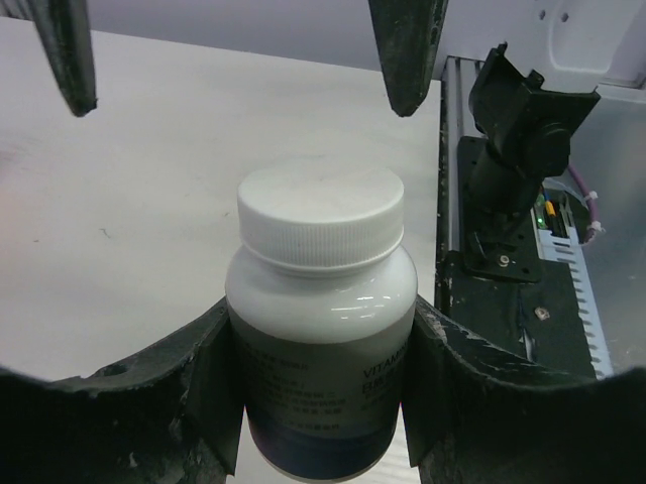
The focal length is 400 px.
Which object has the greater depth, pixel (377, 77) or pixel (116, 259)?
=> Pixel (377, 77)
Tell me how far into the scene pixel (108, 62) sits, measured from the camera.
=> 0.546 metres
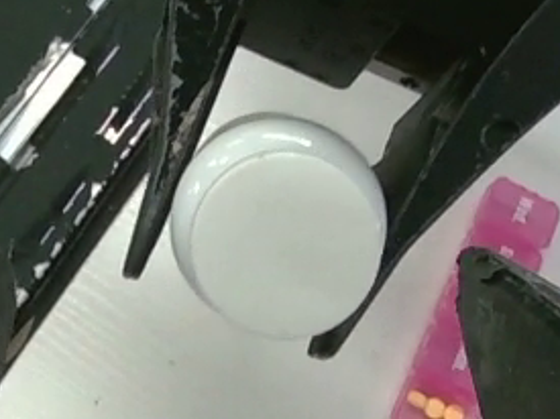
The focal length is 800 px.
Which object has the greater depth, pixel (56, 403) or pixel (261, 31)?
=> Pixel (56, 403)
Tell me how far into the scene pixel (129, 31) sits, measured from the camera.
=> 0.432 metres
